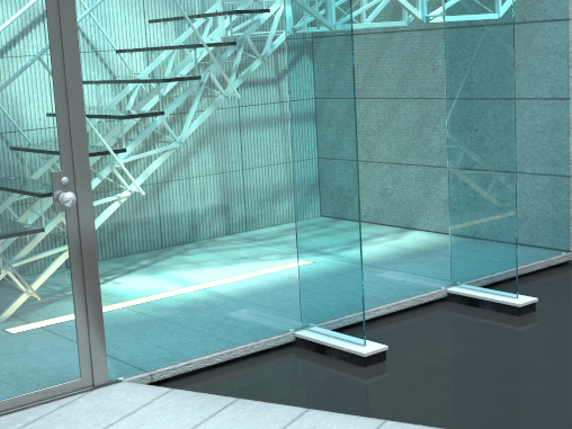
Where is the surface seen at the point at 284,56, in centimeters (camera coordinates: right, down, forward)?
(-1, -63, 402)

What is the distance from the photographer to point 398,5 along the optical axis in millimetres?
4407

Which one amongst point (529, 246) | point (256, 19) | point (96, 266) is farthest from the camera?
point (529, 246)

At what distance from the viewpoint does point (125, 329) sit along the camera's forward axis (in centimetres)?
366

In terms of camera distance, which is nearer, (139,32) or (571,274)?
(139,32)

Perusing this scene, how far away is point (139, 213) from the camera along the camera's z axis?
3653 millimetres

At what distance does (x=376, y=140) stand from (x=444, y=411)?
1.42 metres

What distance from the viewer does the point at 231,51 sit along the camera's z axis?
385 cm

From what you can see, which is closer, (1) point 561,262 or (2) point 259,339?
(2) point 259,339

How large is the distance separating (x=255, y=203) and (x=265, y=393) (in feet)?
2.59

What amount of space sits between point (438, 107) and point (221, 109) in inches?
48.6

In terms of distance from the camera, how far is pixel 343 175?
3.88m

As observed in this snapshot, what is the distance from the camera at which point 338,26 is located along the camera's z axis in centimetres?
378

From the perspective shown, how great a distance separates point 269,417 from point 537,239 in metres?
2.44

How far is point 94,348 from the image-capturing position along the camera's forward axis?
3.57 metres

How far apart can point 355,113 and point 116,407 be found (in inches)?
54.9

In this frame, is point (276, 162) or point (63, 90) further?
point (276, 162)

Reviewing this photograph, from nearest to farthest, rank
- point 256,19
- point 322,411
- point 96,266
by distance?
point 322,411, point 96,266, point 256,19

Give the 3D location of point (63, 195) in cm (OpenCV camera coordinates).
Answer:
(-77, -7, 341)

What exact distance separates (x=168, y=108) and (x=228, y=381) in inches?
41.5

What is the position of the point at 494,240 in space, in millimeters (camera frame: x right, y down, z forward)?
(938, 117, 4571)

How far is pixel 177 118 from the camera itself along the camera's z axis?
3723mm

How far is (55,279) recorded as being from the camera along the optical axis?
136 inches
